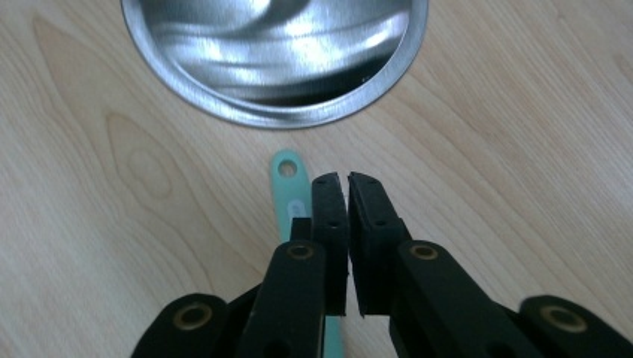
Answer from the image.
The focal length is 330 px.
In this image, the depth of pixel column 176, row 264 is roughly 13.5 centimetres.
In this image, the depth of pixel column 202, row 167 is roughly 14.2 centimetres.
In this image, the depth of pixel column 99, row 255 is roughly 13.3 centimetres.
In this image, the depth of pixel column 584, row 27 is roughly 17.1 centimetres.
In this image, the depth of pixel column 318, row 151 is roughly 14.8 centimetres.
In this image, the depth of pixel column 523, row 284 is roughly 14.7 centimetres.
